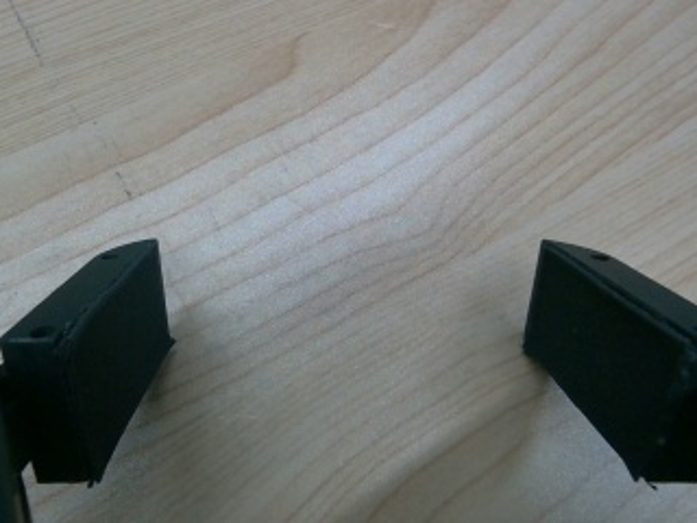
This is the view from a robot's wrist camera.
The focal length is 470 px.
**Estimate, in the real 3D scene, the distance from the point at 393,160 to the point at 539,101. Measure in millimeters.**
48 mm

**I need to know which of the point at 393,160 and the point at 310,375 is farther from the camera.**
the point at 393,160

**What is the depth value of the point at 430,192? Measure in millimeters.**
121 mm

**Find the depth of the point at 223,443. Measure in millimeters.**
91 mm

